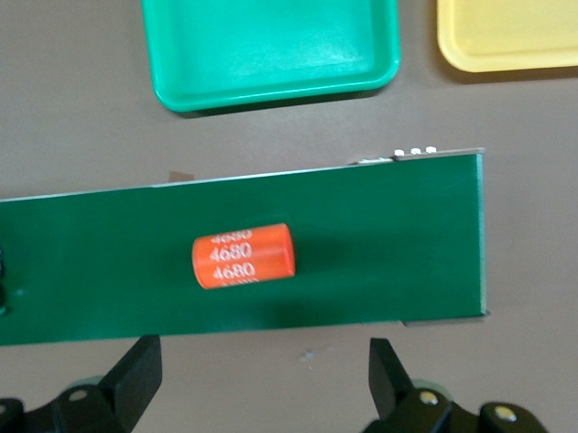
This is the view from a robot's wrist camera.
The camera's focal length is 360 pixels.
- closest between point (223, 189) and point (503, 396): point (223, 189)
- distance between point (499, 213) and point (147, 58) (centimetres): 41.8
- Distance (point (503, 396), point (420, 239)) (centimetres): 24.2
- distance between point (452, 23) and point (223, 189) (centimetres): 26.8
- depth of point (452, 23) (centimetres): 33.4
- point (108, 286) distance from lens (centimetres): 34.8
